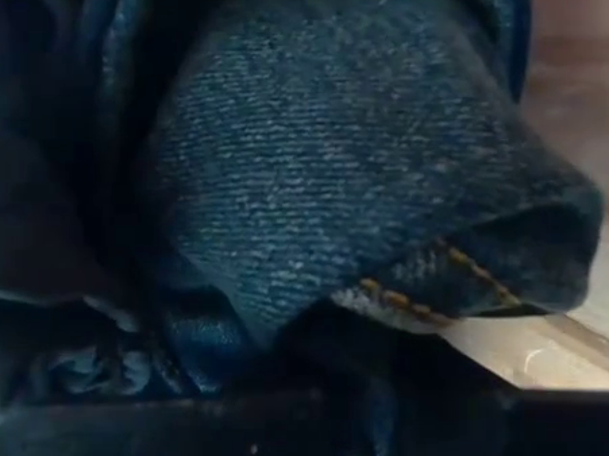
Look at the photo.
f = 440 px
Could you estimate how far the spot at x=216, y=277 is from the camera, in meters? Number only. 0.073
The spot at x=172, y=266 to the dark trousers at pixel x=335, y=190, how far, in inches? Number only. 1.4
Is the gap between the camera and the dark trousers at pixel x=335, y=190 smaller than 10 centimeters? Yes.
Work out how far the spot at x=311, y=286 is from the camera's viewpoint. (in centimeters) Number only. 6.6
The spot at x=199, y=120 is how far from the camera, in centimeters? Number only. 7.5
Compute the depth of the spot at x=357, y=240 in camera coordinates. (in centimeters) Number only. 6.5
